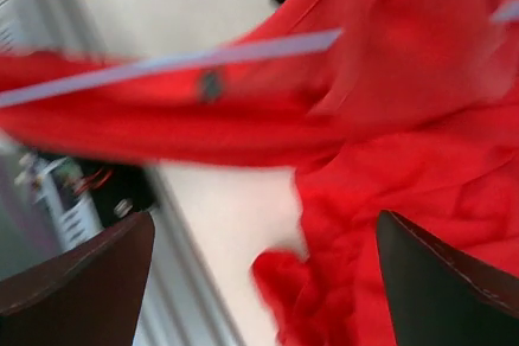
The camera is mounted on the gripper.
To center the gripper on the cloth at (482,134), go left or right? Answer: Right
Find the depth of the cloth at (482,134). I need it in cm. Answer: 36.5 centimeters
